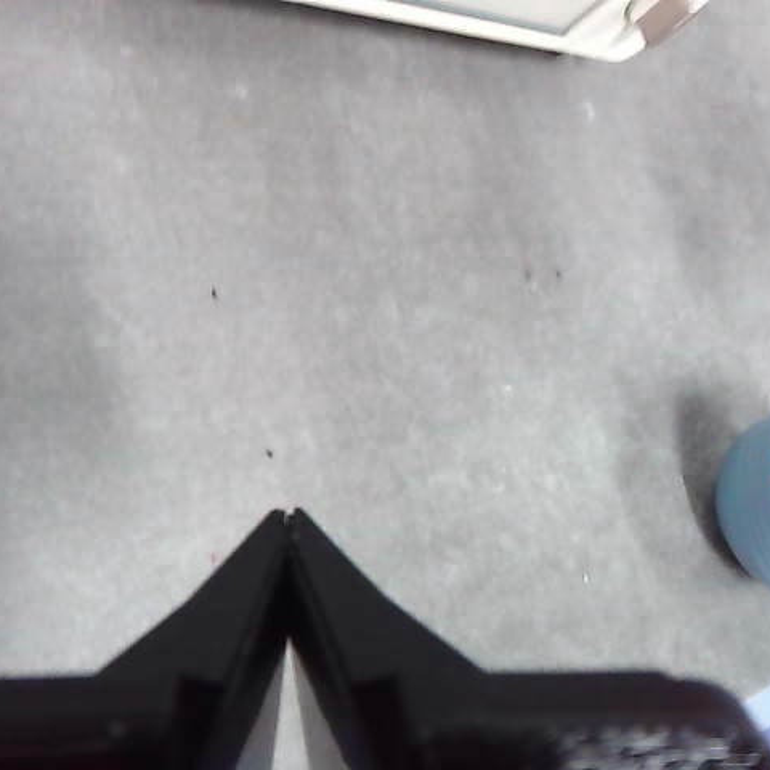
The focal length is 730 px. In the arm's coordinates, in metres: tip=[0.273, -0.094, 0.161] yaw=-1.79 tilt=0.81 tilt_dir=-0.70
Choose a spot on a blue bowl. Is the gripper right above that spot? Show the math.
Blue bowl: pixel (753, 472)
Where the gripper would land: (101, 588)
Gap right in the image ≈ 0.334 m
Gap up in the image ≈ 0.067 m
Image right, in the arm's axes = (cos(yaw), sin(yaw)) = (cos(-1.79), sin(-1.79)) = (-0.217, -0.976)
Image up, in the arm's axes = (-sin(yaw), cos(yaw)) = (0.976, -0.217)
Move = gap right * image right + gap up * image up = 0.334 * (-0.217, -0.976) + 0.067 * (0.976, -0.217) = (-0.007, -0.341) m
Goal = tip + move = (0.273, -0.094) + (-0.007, -0.341) = (0.266, -0.435) m
Length of the move = sqrt((-0.007)^2 + (-0.341)^2) = 0.341 m
Lined up (within 0.02 m)? 0.341 >= 0.02, so no
